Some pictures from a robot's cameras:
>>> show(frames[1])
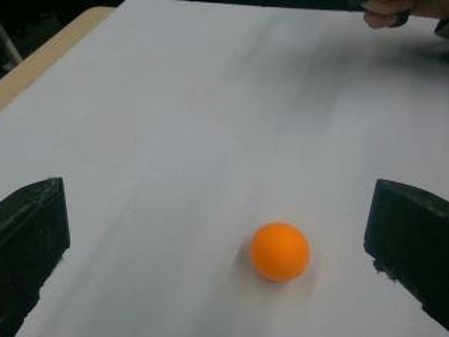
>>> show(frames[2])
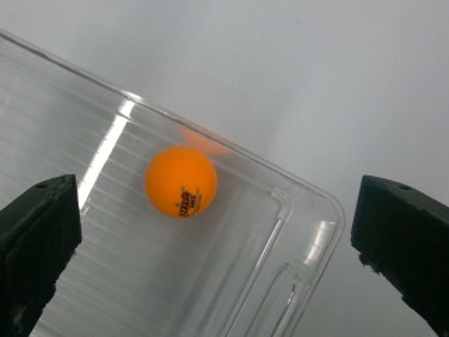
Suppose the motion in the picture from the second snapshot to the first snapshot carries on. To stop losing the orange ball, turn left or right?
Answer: right
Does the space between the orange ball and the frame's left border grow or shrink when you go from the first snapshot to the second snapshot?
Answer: shrink
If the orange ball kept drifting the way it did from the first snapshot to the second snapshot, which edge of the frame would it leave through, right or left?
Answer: left
